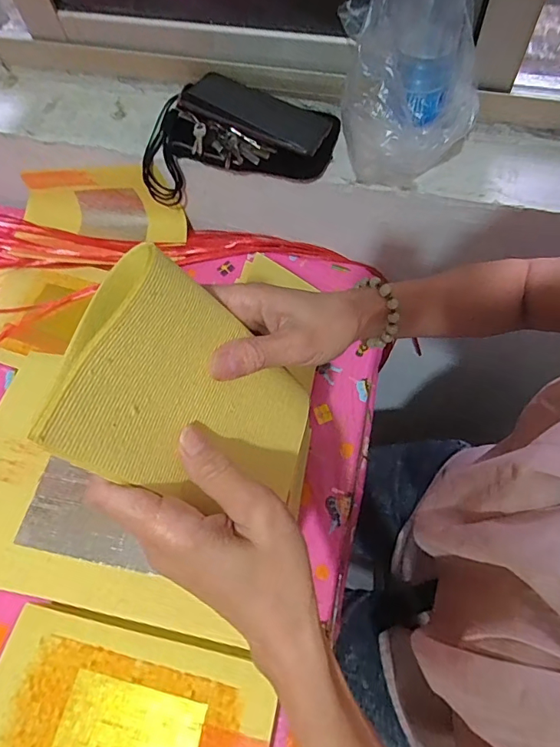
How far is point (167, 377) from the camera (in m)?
0.25
